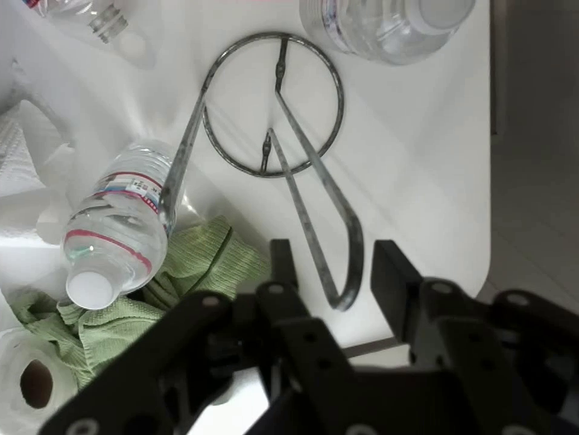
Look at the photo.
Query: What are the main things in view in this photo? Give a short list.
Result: Plastic bottles, a metal wire stand, a green cloth, a paper roll, a white table, a black gripper
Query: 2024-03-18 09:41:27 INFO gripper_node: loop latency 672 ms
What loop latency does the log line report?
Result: 672 ms
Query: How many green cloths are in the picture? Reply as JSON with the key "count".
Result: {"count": 1}
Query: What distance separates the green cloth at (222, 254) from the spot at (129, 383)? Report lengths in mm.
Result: 321 mm.
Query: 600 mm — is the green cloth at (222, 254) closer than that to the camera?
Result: Yes.
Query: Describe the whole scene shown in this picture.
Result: A black gripper reaches in from the bottom of the view over a white table. A bent metal wire stand with a ring sits on the table, with clear plastic bottles around it. On the left are a crumpled green cloth, some white paper and a roll with a brown core.
